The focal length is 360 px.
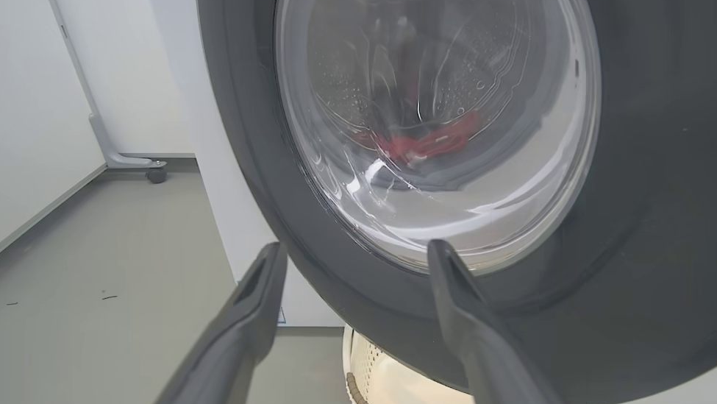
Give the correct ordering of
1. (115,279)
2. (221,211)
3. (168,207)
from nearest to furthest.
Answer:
(221,211), (115,279), (168,207)

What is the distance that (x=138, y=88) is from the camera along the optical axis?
0.938 m

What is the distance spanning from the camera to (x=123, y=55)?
0.886 meters

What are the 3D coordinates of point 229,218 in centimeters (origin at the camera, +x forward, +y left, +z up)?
(48.8, 17.6, -2.4)

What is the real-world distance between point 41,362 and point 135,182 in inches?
24.68

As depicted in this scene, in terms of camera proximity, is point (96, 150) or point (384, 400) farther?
point (96, 150)

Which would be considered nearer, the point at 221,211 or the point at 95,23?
the point at 221,211

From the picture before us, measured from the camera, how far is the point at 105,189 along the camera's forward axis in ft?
3.478

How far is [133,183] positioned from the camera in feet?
3.562

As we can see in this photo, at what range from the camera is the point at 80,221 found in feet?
3.062

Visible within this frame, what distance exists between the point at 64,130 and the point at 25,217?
239 mm

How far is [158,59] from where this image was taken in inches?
35.14

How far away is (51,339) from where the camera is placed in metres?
0.624

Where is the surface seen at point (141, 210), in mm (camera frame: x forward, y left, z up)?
(967, 596, -24)

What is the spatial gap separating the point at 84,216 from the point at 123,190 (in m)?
0.134

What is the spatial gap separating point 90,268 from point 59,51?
0.561 m

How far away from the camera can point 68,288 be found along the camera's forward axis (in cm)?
73.1

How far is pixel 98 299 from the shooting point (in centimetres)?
70.4

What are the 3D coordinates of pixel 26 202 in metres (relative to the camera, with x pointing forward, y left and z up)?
(0.830, 0.809, -0.003)

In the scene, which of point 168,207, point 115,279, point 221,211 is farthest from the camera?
point 168,207

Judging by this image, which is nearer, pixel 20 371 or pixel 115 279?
pixel 20 371

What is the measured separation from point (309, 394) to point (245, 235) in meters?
0.253

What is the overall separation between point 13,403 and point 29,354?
98mm
